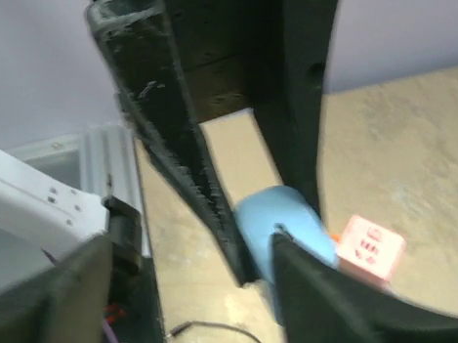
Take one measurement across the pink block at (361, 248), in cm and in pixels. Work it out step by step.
Real size ≈ 6.2 cm
Edge pixels: (340, 238), (395, 264)
Size in the image = √((395 − 340)² + (264 − 238)²) = 61 px
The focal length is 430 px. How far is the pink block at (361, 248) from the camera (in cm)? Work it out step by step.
Depth = focal length × real size ÷ size in the image = 430 × 6.2 ÷ 61 = 43.7 cm
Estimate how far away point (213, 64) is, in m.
0.161
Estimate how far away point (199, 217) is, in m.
0.172
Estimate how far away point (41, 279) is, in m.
0.094
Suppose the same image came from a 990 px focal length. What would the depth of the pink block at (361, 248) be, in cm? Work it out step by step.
Depth = focal length × real size ÷ size in the image = 990 × 6.2 ÷ 61 = 100.6 cm
